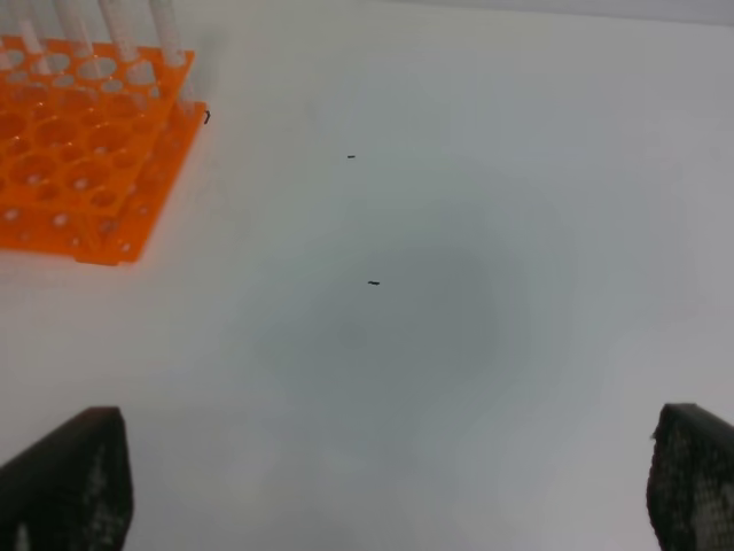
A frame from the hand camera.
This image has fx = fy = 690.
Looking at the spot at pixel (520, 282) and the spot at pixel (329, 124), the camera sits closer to the spot at pixel (520, 282).
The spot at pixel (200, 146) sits 0.574 m from the camera.
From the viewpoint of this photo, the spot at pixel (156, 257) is 0.498 m away.
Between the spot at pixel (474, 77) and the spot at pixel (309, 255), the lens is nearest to the spot at pixel (309, 255).
